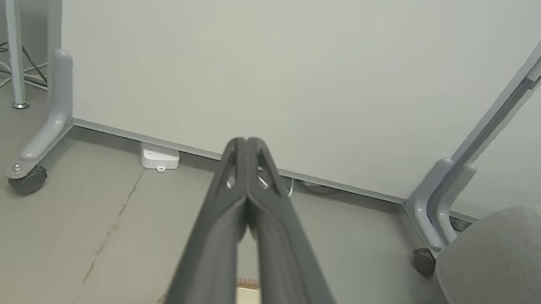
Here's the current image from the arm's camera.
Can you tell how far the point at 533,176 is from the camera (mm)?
875 mm

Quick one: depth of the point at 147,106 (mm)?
703 mm

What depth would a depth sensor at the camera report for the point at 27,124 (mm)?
750 mm

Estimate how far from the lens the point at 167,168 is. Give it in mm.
798 mm

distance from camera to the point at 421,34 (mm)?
629 mm

